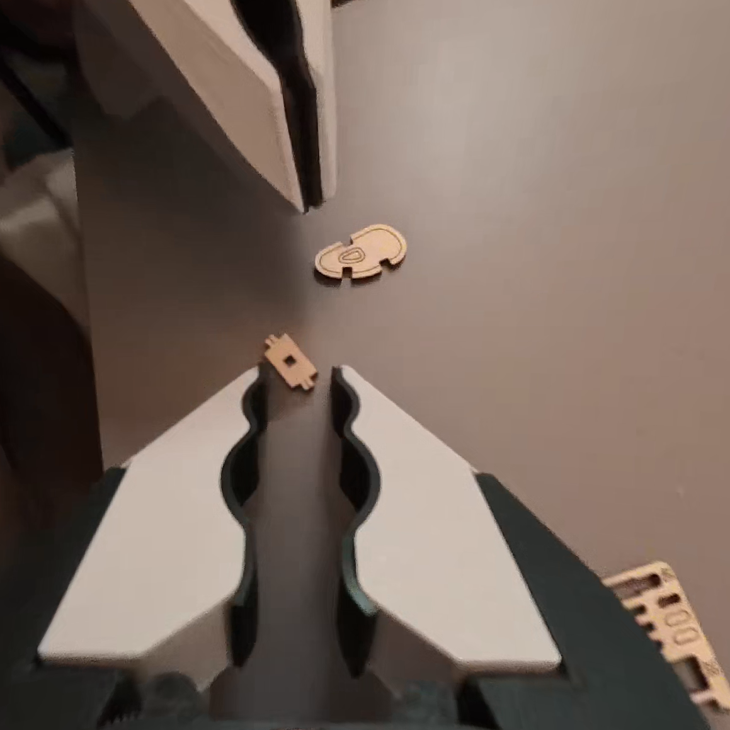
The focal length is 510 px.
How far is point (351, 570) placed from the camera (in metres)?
0.073

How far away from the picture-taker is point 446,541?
0.079 m

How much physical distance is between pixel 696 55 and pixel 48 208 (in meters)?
0.294

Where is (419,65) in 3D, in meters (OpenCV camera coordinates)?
(0.016, -0.100, 0.188)

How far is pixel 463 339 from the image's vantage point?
0.529 ft

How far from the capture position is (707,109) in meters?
0.182

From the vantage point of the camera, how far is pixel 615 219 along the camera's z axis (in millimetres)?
172

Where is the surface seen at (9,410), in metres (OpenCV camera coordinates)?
(-0.118, 0.015, 0.154)

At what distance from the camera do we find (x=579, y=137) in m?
0.180

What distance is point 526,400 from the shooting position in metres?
0.156

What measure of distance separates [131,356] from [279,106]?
91 mm

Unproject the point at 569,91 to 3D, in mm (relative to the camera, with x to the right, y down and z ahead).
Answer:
(64, -87, 185)

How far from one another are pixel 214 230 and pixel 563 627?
0.152 metres

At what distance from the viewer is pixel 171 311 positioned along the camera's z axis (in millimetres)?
163

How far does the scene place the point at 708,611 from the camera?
14.0 cm
